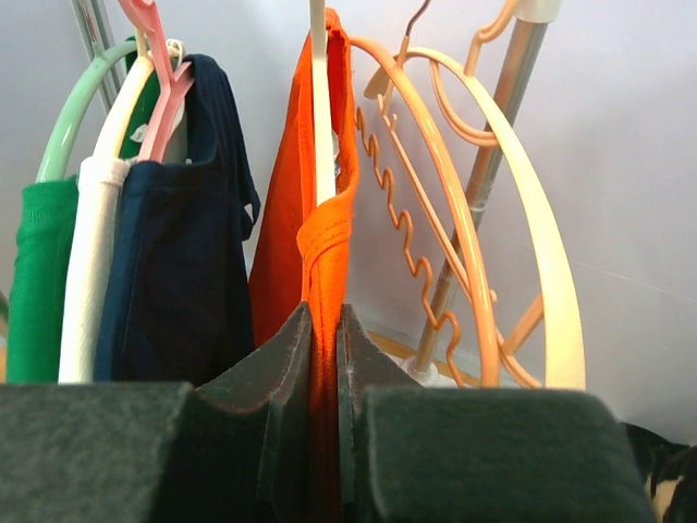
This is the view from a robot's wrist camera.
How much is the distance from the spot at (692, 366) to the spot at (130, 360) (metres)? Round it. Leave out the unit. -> 0.63
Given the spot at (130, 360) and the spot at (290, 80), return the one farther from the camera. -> spot at (290, 80)
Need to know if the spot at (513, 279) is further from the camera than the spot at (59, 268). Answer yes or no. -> Yes.
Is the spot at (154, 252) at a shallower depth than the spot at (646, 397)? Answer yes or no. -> Yes.
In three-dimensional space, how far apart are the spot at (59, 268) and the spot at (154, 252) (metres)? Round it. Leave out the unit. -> 0.04
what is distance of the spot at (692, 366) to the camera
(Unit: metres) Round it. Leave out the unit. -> 0.52
